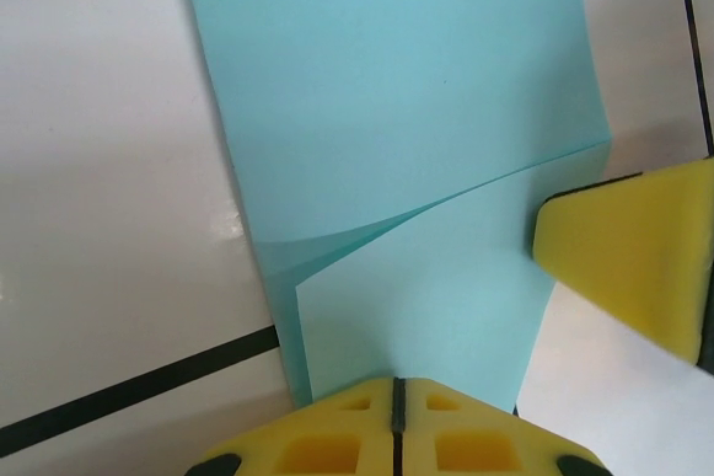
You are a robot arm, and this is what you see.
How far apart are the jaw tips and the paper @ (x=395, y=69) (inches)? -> About 2.6 in
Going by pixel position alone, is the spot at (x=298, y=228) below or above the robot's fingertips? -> Above
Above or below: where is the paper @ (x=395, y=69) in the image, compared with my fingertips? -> Above
